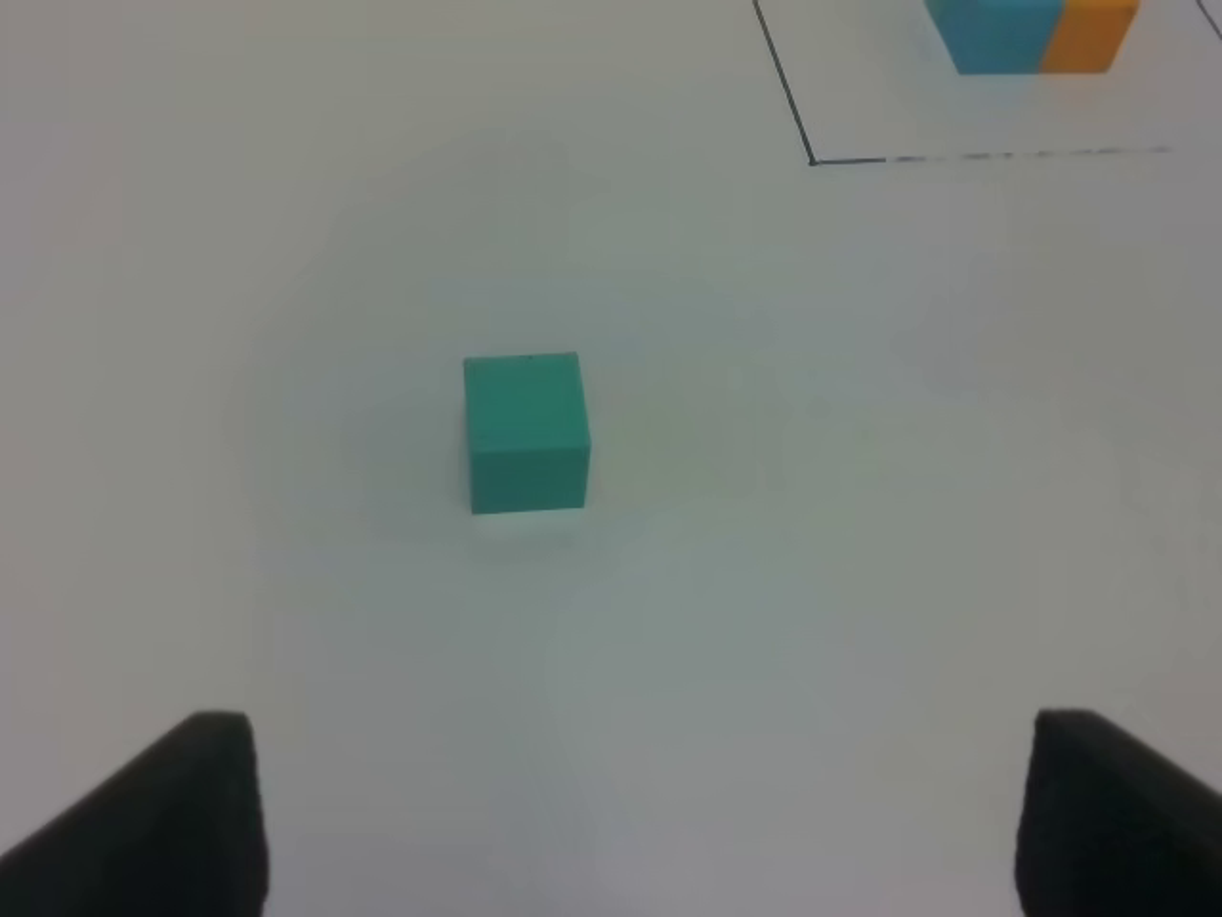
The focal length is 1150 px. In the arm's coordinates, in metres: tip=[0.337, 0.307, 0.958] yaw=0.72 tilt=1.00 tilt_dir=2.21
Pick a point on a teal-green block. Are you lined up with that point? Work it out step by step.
Teal-green block: at (526, 434)
Where the gripper would land if it went straight down: below the image
Error right in the image ≈ -0.010 m
Error up in the image ≈ 0.176 m
Image right, in the arm's axes = (cos(yaw), sin(yaw)) = (cos(0.72), sin(0.72)) = (0.752, 0.659)
Image up, in the arm's axes = (-sin(yaw), cos(yaw)) = (-0.659, 0.752)
Move = error right × image right + error up × image up = -0.010 × (0.752, 0.659) + 0.176 × (-0.659, 0.752) = (-0.124, 0.126) m
Target = tip + move = (0.337, 0.307) + (-0.124, 0.126) = (0.213, 0.433) m
Length of the move = √((-0.124)² + 0.126²) = 0.177 m
Lined up (within 0.02 m)? 0.177 ≥ 0.02, so no
